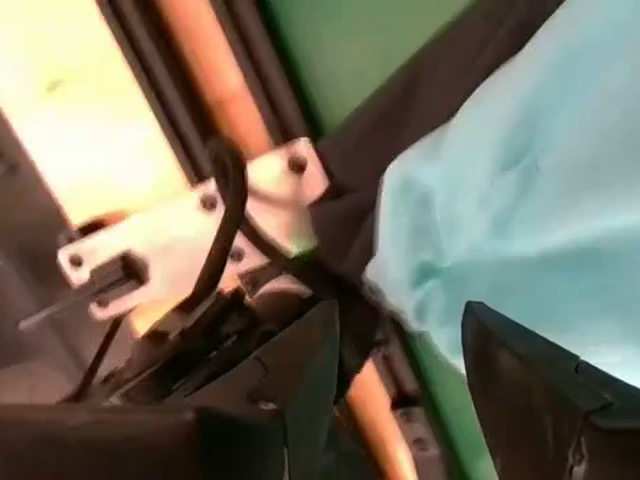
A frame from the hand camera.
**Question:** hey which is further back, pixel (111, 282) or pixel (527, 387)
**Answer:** Pixel (111, 282) is farther.

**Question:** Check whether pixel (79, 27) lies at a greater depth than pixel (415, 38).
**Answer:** yes

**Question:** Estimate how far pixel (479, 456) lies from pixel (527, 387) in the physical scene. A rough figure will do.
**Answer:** 22 cm

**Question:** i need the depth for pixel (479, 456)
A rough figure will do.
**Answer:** Approximately 25 cm.

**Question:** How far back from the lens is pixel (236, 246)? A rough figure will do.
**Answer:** It's about 22 cm away.

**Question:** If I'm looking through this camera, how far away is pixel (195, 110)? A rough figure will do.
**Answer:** It's roughly 22 cm from the lens.

